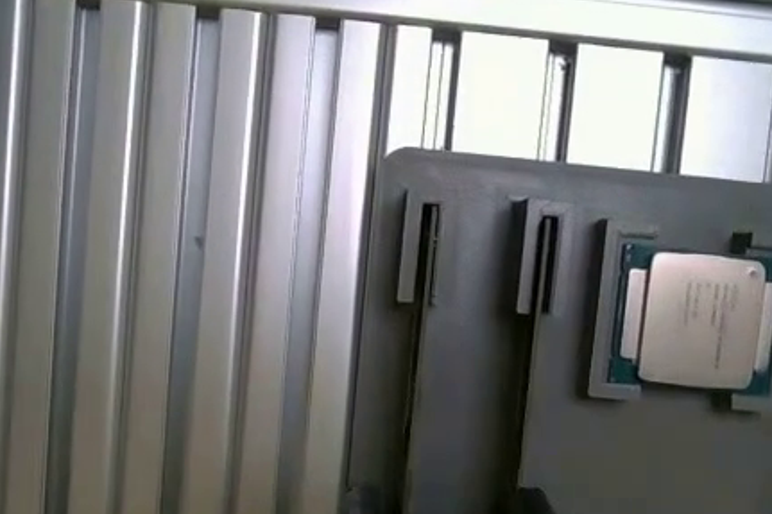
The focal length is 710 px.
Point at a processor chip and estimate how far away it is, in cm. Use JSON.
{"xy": [704, 316], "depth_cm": 22.3}
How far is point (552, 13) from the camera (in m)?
0.238
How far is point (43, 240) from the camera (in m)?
0.240
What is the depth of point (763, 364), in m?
0.225
